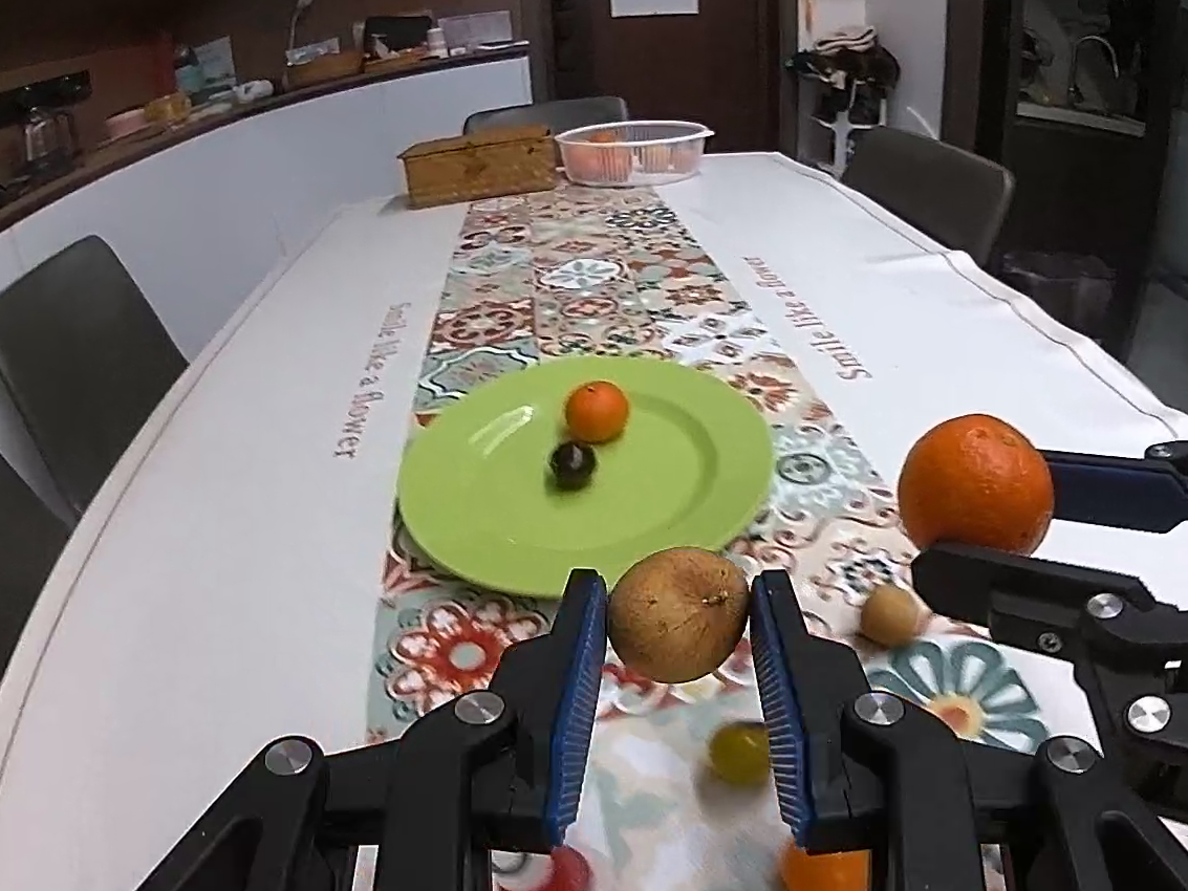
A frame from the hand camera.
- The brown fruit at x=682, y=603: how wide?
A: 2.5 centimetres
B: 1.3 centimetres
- A: 2.5 centimetres
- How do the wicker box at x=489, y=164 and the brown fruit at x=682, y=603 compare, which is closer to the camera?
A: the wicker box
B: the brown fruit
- B: the brown fruit
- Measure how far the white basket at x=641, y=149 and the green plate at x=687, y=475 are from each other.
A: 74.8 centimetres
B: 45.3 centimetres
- A: 74.8 centimetres
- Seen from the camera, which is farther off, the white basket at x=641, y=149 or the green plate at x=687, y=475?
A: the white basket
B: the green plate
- A: the white basket
